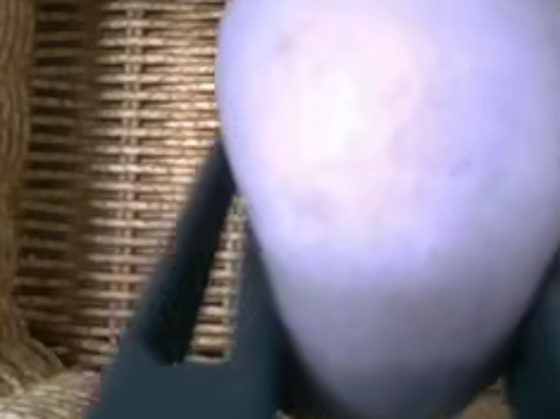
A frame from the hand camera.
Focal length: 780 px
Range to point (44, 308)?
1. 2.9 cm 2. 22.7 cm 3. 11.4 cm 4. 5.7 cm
2

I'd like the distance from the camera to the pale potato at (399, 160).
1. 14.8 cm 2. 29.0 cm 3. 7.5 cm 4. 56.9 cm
3

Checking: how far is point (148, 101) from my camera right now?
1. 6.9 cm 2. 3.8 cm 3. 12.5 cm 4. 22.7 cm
4

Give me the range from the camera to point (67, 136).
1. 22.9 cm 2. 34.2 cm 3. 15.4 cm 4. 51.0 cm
1

